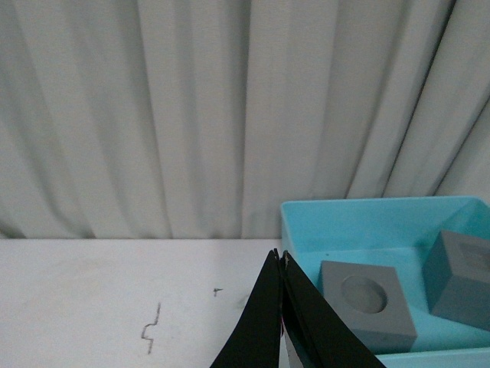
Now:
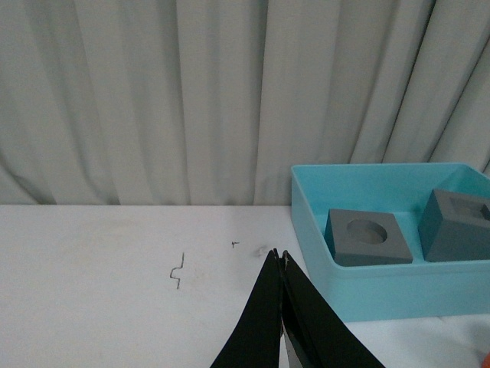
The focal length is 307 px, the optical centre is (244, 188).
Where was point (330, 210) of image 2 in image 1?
[323, 261]
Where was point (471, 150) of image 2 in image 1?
[484, 182]
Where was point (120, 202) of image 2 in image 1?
[95, 235]
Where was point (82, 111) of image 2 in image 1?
[42, 145]
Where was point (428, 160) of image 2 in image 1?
[435, 192]
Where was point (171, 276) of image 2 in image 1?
[143, 336]
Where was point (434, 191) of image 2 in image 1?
[442, 234]
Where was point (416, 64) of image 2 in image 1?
[424, 92]
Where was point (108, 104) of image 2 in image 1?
[69, 140]
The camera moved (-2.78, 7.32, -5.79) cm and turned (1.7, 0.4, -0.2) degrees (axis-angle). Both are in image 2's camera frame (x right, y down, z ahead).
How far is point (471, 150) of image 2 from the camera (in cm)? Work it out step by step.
Same point in image 1: (484, 182)
Lens distortion: small
Corrected for the turn = (484, 182) rotated by (-1.7, -0.4, 0.2) degrees = (481, 192)
Shift in y = 192 - 150 = 42 px
Pixels from centre = 192 - 188 = 4 px
Depth = (focal length * move down - pixels from centre * move ahead) / shift = (307 * 7.32 - 4 * (-5.79)) / 42 = (2247.24 - (-23.16)) / 42 = 2270.4 / 42 = 54.1 cm
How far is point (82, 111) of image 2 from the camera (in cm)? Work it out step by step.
Same point in image 1: (42, 145)
Lens distortion: small
Corrected for the turn = (42, 145) rotated by (-1.7, -0.4, 0.2) degrees = (40, 153)
Shift in x = 40 - 82 = -42 px
Pixels from centre = 40 - 244 = -204 px
Depth = (focal length * move right - pixels from centre * move ahead) / shift = (307 * (-2.78) - (-204) * (-5.79)) / (-42) = (-853.46 - 1181.16) / (-42) = -2034.62 / (-42) = 48.4 cm
